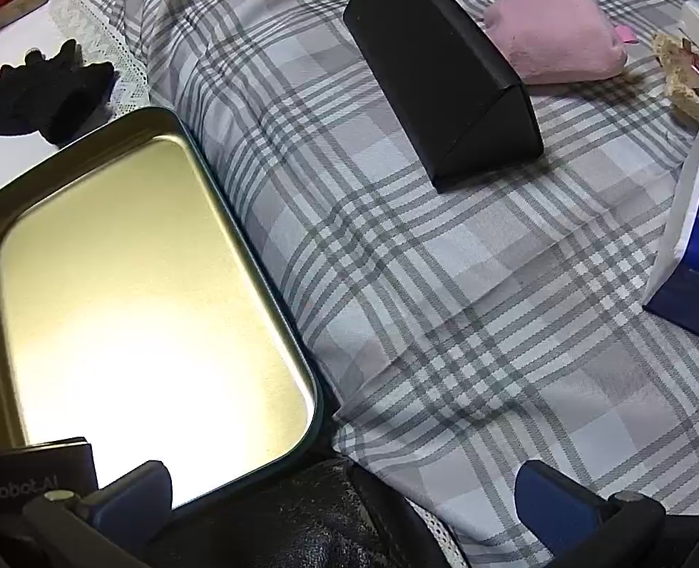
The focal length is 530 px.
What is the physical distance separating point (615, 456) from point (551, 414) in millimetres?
35

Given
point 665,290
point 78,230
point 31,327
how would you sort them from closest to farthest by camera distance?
point 665,290, point 31,327, point 78,230

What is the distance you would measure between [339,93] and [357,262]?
116 mm

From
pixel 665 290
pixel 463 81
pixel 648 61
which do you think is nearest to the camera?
pixel 665 290

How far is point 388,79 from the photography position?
297mm

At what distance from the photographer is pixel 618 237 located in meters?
0.241

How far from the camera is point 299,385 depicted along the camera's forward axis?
30.3 centimetres

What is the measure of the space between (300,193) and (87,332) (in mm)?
175

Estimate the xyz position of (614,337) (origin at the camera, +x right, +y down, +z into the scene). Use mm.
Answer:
(122, 23, 223)

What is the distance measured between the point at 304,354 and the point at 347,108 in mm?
147

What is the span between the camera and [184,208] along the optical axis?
0.371 meters

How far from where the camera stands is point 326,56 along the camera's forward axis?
334mm

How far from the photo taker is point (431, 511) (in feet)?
0.744

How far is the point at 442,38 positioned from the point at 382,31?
6.2 centimetres

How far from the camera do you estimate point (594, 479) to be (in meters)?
0.202

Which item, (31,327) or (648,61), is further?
(31,327)

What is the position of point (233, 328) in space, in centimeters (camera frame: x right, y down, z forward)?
(-7.2, 2.7, 32.4)

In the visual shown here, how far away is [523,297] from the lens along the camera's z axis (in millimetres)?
238

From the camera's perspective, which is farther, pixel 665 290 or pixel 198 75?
pixel 198 75

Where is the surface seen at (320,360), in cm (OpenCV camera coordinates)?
(-1.6, 4.2, 28.9)

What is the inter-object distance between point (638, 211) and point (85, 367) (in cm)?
34.3

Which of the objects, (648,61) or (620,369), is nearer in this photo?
(620,369)

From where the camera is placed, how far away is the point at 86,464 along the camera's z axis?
0.486 ft
